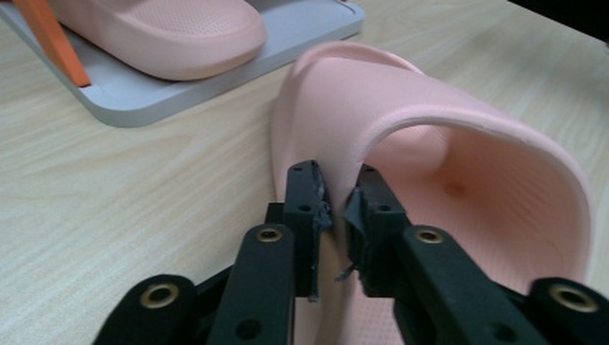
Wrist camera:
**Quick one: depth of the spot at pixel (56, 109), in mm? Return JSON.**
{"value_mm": 166}

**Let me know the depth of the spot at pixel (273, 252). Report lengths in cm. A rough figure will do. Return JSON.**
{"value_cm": 6}

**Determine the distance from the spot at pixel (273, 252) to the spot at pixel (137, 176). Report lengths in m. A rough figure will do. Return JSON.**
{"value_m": 0.11}

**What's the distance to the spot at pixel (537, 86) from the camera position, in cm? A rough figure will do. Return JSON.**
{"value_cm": 28}

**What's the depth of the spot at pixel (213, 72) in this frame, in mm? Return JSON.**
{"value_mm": 177}

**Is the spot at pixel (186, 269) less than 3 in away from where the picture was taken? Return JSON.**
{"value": false}

